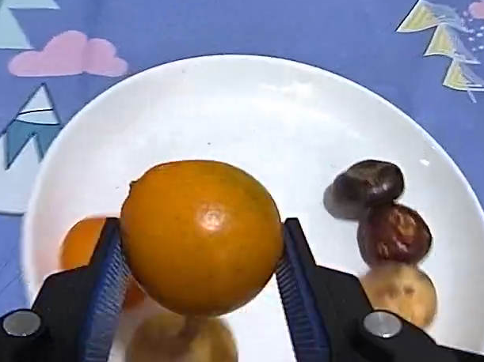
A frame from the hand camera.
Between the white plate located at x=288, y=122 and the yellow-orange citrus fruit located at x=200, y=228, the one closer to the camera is the yellow-orange citrus fruit.
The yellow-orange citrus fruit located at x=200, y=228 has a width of 3.6 cm.
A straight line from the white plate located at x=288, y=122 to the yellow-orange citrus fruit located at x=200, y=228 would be 22.7 cm long.
